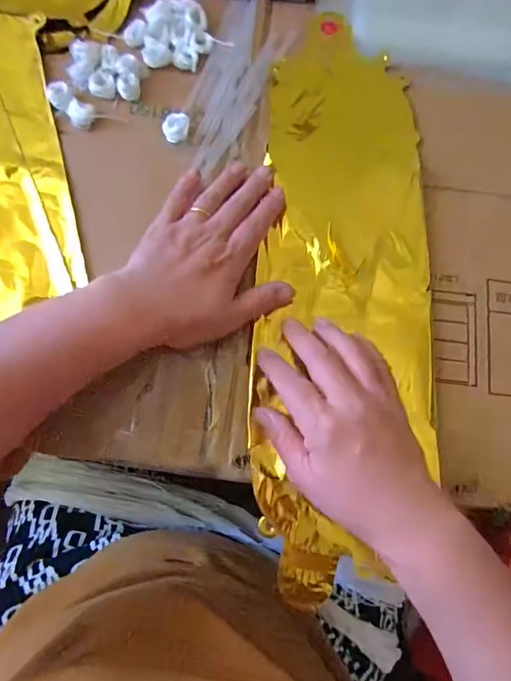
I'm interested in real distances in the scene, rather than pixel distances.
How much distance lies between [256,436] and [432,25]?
23.68 inches

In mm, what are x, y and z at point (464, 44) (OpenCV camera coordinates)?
(274, -387, 600)

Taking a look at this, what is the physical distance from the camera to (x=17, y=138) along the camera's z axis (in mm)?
366

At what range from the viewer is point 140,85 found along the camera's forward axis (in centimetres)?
38.7

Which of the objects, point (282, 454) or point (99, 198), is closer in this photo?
point (282, 454)

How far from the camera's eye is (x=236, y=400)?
1.083 feet

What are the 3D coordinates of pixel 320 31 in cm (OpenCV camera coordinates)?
(5.9, -28.2, 41.6)

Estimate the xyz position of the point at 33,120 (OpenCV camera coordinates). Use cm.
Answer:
(-18.6, -18.4, 37.1)

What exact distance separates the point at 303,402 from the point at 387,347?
3.75 inches

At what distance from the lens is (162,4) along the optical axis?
0.401 m

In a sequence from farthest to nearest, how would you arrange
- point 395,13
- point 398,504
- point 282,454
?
point 395,13 → point 282,454 → point 398,504

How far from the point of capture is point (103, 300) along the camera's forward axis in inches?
11.63

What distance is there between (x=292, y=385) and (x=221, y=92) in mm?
266

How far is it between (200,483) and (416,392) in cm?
34.0

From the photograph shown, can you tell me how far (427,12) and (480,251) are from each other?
421 mm

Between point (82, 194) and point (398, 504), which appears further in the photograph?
point (82, 194)

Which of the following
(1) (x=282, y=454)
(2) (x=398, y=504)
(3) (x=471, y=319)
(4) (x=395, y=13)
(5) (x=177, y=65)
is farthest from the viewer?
(4) (x=395, y=13)

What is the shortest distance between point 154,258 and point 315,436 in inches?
6.27

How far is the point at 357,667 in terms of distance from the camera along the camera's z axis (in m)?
0.441

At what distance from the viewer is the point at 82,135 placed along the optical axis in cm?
37.2

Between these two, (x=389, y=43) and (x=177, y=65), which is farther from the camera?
(x=389, y=43)

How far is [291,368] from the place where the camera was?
305 millimetres

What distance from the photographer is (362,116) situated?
1.279ft
